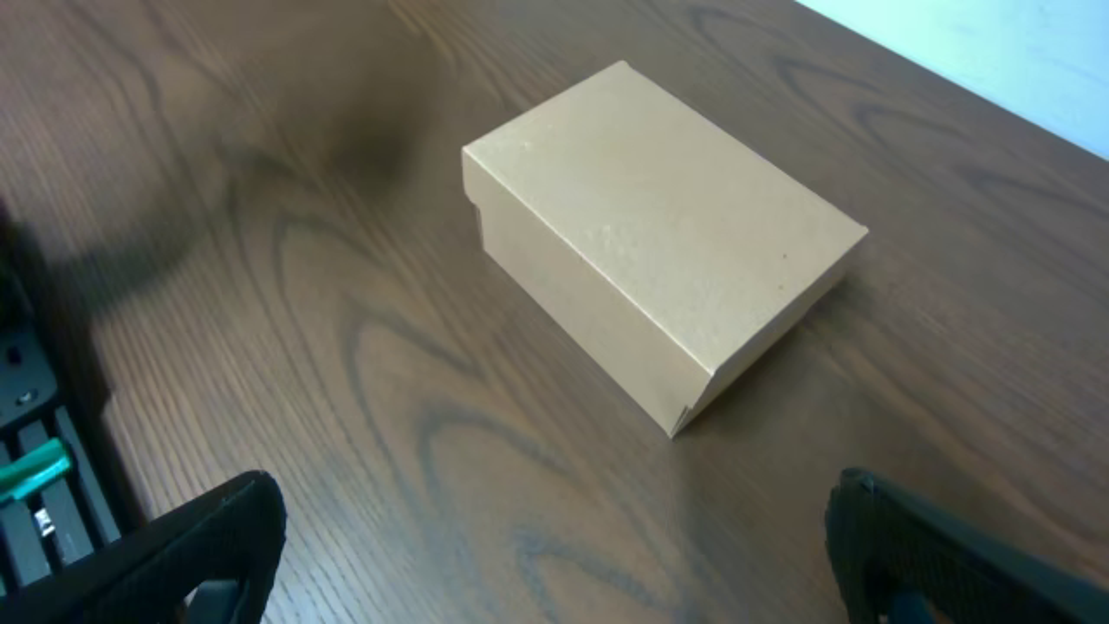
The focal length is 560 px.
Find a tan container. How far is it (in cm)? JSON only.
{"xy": [667, 243], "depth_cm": 29.6}
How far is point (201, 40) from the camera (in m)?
0.564
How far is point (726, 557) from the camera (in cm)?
31.2
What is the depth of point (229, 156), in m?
0.476
